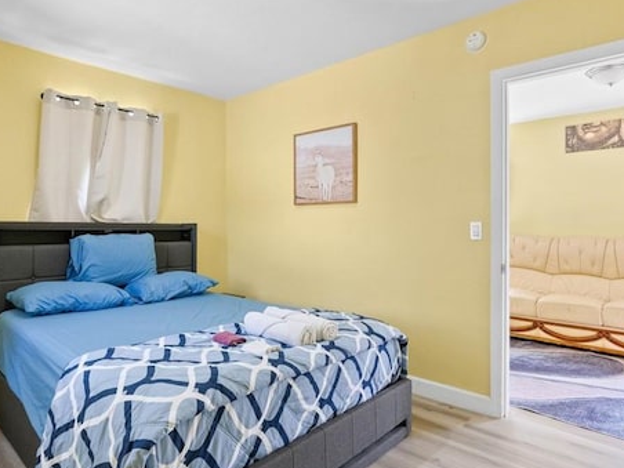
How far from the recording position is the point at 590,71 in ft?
11.4

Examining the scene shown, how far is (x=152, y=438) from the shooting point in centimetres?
123

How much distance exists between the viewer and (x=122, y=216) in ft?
11.4

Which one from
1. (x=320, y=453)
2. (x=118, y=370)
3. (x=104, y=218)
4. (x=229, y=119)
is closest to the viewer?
(x=118, y=370)

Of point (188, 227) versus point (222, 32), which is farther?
point (188, 227)

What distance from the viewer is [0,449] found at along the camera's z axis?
2102 millimetres

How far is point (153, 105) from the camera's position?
378cm

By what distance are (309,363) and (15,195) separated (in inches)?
101

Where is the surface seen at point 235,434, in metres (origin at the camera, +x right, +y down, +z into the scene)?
(-0.27, 0.71, 1.49)

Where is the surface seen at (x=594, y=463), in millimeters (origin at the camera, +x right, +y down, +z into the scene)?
(1400, 1151, 2297)

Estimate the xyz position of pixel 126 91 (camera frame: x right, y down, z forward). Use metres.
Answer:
(-1.60, -1.22, 3.57)

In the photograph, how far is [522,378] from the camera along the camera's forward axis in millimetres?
3531

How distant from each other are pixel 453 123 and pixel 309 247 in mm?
1494

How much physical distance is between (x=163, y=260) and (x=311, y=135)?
5.53ft

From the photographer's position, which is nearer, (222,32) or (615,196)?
(222,32)

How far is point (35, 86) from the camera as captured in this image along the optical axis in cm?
301

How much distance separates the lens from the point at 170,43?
3023 millimetres

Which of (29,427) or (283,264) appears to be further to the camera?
(283,264)

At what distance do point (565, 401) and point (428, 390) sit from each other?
0.90 meters

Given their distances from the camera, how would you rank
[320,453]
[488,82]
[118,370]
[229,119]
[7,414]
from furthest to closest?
[229,119]
[488,82]
[7,414]
[320,453]
[118,370]

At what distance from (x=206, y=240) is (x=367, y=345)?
2.53 metres

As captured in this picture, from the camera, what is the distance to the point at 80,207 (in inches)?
127

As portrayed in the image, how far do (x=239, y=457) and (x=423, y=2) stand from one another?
261cm
